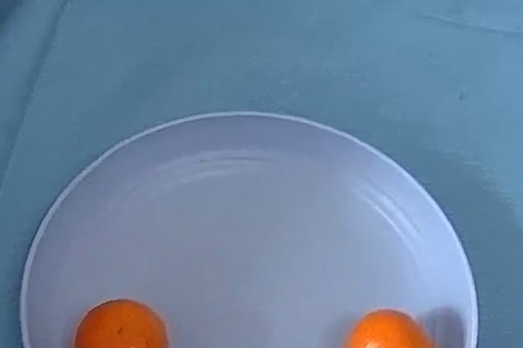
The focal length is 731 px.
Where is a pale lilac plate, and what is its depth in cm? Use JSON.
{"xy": [253, 171], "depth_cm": 36.1}
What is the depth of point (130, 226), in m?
0.342
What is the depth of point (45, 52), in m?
0.404
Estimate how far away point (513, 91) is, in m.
0.416
